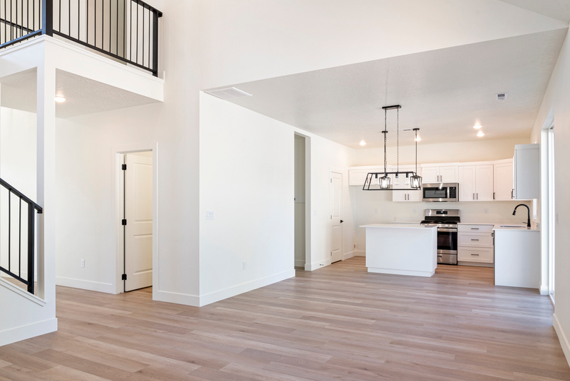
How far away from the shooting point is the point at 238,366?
3.19 m

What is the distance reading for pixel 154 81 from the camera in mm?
5384

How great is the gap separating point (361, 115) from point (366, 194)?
401 cm

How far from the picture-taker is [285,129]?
719 cm

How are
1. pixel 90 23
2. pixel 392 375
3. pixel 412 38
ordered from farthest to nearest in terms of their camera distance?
pixel 90 23
pixel 412 38
pixel 392 375

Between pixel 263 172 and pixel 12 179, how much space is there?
4.12m

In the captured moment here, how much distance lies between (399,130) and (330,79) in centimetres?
341

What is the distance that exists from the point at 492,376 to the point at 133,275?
4.83 m

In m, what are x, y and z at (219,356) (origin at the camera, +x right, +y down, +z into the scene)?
(-0.54, 1.36, 3.40)

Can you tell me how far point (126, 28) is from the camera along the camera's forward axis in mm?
5387

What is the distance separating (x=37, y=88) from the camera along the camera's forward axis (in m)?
4.04

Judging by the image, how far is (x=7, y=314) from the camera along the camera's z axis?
3.68 meters

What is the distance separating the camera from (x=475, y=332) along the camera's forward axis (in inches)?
161

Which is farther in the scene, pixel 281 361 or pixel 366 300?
pixel 366 300

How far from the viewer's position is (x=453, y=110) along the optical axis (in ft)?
20.4

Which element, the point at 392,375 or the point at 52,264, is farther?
the point at 52,264

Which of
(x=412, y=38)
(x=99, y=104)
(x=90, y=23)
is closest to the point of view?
(x=412, y=38)

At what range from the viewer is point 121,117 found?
582 centimetres

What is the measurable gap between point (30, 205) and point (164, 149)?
75.5 inches

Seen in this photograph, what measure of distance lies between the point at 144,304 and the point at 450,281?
15.6 feet

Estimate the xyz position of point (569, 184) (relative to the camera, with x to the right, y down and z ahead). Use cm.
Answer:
(220, -5, 335)

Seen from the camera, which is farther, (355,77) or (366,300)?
(366,300)

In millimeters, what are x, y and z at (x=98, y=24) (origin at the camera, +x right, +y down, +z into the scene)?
(-2972, -2638, 6739)
